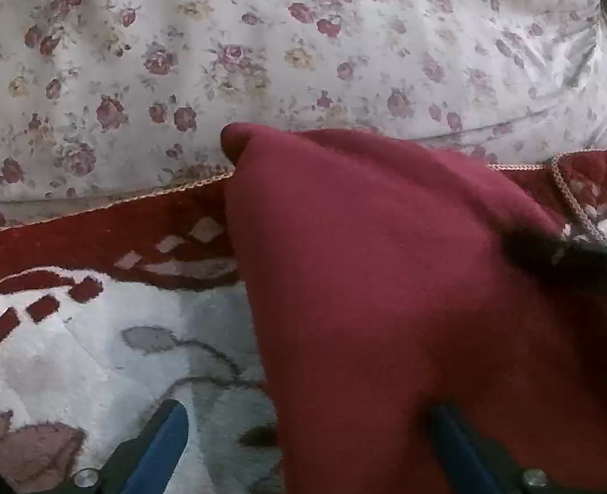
1. Tell me the distance from the viewpoint to pixel x=511, y=172.
15 in
2. How far is pixel x=189, y=161 from me, looking through this camera?
11 in
3. Is it pixel x=150, y=305 or pixel x=381, y=491 that's closer to the camera?
pixel x=381, y=491
